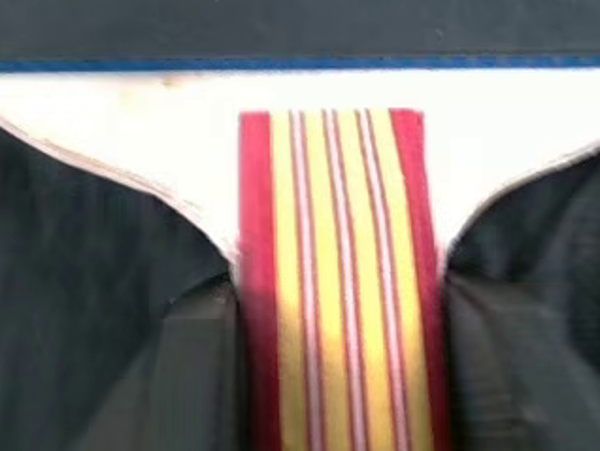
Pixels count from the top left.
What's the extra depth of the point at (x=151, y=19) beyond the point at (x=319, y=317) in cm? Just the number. 2.5
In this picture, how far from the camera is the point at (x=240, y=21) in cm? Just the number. 11.1
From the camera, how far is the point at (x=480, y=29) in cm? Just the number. 11.1
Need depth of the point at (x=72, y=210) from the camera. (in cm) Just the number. 11.3
